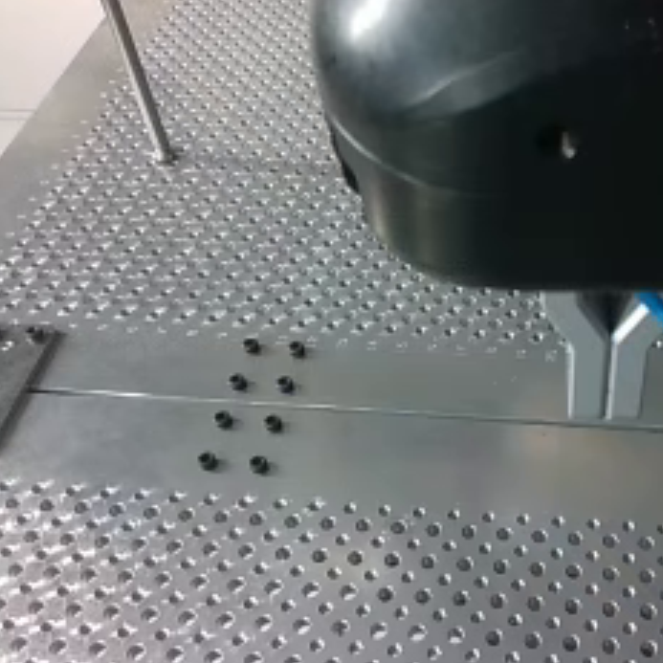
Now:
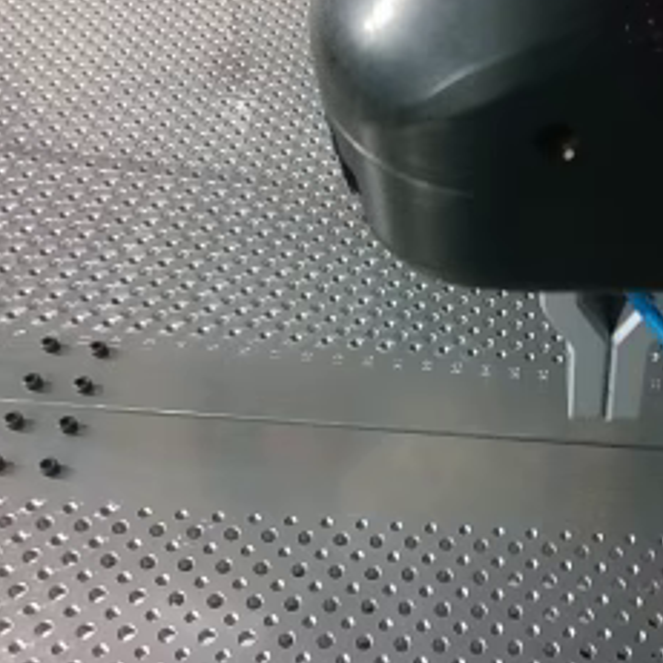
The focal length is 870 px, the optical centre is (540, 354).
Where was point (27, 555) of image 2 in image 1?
[243, 550]
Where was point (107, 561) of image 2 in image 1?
[318, 556]
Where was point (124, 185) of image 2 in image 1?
[308, 189]
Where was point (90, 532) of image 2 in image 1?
[300, 528]
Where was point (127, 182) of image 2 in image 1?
[310, 186]
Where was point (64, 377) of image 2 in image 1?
[266, 377]
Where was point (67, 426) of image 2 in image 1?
[272, 424]
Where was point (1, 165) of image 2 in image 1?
[193, 174]
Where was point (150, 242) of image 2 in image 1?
[336, 244]
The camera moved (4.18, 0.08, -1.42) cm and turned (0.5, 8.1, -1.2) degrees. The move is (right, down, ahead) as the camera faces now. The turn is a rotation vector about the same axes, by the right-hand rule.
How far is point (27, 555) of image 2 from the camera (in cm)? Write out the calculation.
In image 1: (243, 550)
Lens distortion: small
With the camera's turn undone = (243, 550) rotated by (-0.5, -8.1, 1.2) degrees = (92, 562)
Parallax in x = 92 − 27 = 65 px
Pixels from centre = 92 − 540 = -448 px
Depth = (focal length × move right − pixels from centre × move ahead) / parallax = (870 × 4.18 − (-448) × (-1.42)) / 65 = (3636.6 − 636.16) / 65 = 3000.44 / 65 = 46.2 cm
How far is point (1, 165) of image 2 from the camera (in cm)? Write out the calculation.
In image 1: (193, 174)
Lens distortion: small
With the camera's turn undone = (193, 174) rotated by (-0.5, -8.1, 1.2) degrees = (46, 160)
Parallax in x = 46 − 1 = 45 px
Pixels from centre = 46 − 540 = -494 px
Depth = (focal length × move right − pixels from centre × move ahead) / parallax = (870 × 4.18 − (-494) × (-1.42)) / 45 = (3636.6 − 701.48) / 45 = 2935.12 / 45 = 65.2 cm
